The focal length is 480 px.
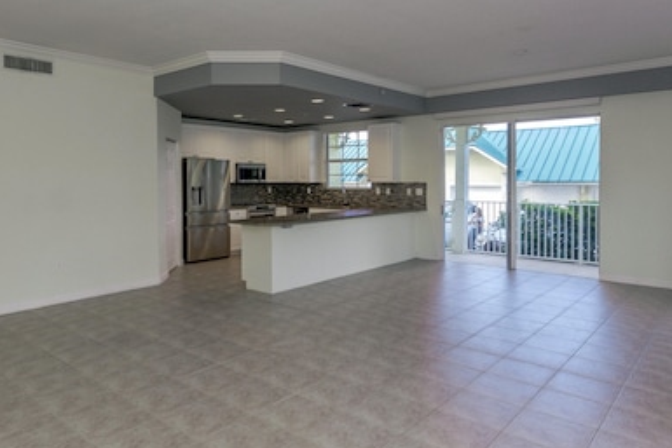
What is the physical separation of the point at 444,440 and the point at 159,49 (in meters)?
4.35

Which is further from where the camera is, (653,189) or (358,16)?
(653,189)

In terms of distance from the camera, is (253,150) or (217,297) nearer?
(217,297)

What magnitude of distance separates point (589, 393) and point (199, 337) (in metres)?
2.86

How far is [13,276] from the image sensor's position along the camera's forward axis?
4666 mm

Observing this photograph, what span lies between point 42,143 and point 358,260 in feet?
14.1

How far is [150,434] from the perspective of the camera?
8.40 ft

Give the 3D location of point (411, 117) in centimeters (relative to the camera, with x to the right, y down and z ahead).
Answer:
(120, -178, 798)

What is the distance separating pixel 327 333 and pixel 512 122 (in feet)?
14.9

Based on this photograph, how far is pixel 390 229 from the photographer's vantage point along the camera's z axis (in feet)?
25.2

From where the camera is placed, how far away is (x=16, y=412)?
2727 millimetres

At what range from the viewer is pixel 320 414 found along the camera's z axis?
9.36 feet

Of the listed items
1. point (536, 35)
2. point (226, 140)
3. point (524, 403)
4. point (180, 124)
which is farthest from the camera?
point (226, 140)

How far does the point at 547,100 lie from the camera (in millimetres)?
6635

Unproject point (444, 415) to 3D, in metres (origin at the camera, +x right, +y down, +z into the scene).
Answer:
(0.59, 1.07, 2.89)

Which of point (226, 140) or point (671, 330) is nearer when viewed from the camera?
point (671, 330)

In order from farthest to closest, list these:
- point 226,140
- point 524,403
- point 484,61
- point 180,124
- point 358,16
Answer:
point 226,140
point 180,124
point 484,61
point 358,16
point 524,403

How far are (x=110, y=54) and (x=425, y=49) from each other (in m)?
3.42

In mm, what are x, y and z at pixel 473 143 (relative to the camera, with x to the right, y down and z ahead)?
(2458, -1490, 8952)

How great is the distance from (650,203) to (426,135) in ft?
10.1

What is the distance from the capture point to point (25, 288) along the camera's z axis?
4774 millimetres

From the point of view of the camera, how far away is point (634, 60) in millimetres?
5866

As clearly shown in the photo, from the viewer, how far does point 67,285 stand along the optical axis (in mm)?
5104
